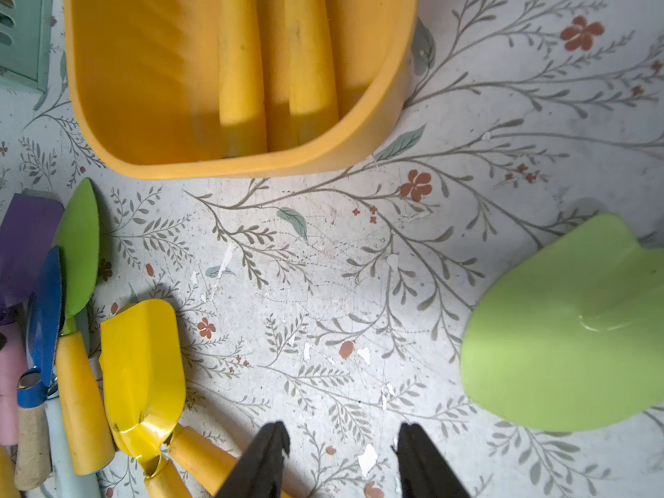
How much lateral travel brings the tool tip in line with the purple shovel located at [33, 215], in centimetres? 26.4 centimetres left.
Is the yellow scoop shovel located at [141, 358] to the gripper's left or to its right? Left.
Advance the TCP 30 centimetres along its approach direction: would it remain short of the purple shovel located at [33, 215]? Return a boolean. False
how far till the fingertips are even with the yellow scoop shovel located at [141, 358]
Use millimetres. Approximately 90 millimetres.
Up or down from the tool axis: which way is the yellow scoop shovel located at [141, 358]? Down.
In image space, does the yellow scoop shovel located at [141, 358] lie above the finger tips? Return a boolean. True.
